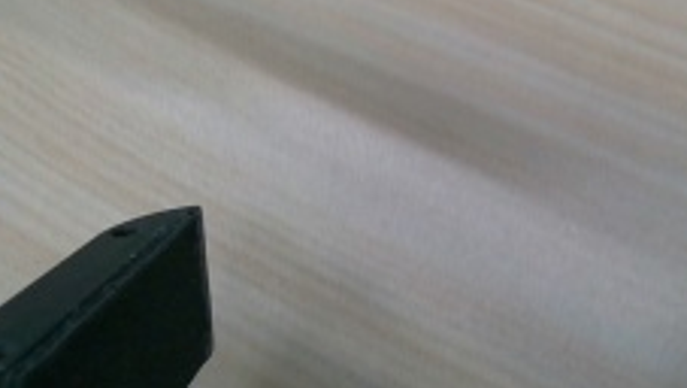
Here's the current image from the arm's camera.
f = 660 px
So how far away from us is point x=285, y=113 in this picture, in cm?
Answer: 12.9
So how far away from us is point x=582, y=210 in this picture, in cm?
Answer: 11.2
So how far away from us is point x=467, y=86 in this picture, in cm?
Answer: 12.5
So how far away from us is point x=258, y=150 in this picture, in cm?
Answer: 12.6
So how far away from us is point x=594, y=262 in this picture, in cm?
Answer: 10.8
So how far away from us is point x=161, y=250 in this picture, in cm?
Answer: 7.7
